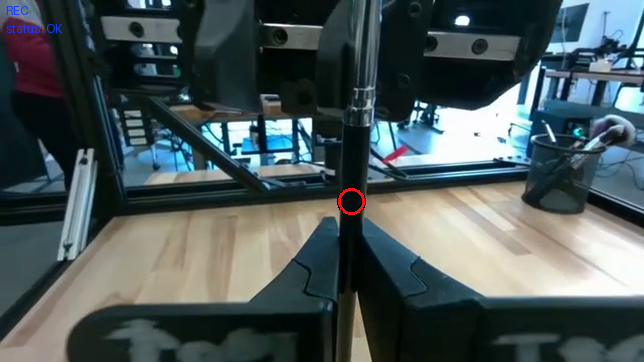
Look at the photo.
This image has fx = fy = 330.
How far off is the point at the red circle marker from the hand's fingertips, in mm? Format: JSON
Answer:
{"estimate_mm": 23}
